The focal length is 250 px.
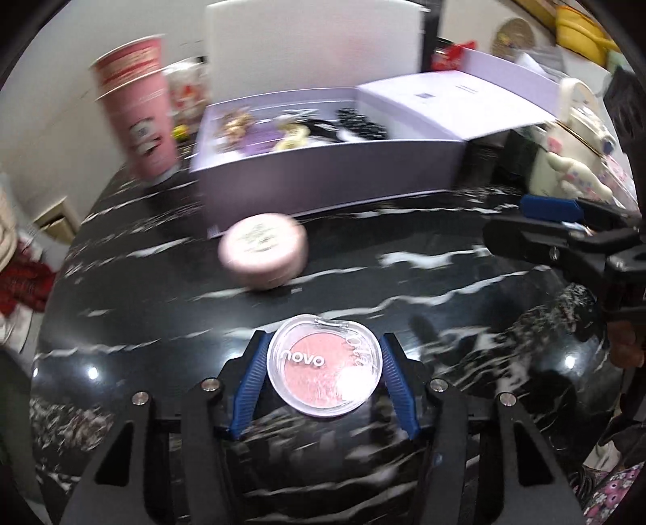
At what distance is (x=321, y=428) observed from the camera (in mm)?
100

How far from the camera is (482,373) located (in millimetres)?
113

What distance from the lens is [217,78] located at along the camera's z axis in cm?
27.0

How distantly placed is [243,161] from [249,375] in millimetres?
122

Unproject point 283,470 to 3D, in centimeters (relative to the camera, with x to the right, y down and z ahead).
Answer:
(-1.8, 9.0, 8.6)

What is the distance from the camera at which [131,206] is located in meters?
0.208

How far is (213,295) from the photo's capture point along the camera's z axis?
0.144m

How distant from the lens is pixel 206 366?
0.116 metres

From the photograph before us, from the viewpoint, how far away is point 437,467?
0.043 metres

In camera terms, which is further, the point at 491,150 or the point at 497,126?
the point at 491,150

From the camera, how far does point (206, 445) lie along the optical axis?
0.049 m

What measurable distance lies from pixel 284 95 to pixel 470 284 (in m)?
0.327

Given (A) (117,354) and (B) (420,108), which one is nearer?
(A) (117,354)

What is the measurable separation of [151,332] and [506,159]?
440 millimetres

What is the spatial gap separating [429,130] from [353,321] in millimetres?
211

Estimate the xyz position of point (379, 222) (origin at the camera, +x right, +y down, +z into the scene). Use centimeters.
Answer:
(4.4, -4.0, 18.6)

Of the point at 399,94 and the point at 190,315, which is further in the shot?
the point at 399,94

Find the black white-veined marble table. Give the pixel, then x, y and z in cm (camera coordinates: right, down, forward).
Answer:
(464, 307), at (9.2, 2.2, 14.0)
